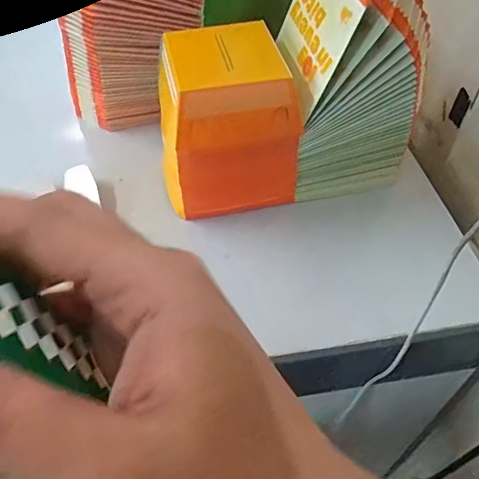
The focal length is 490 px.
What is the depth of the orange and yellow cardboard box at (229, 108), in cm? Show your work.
Edges: (229, 24), (229, 213)
True size ≈ 17.1 cm
Size in the image = 213 - 24 = 189 px
Depth = focal length × true size / size in the image = 490 × 17.1 / 189 = 44.3 cm
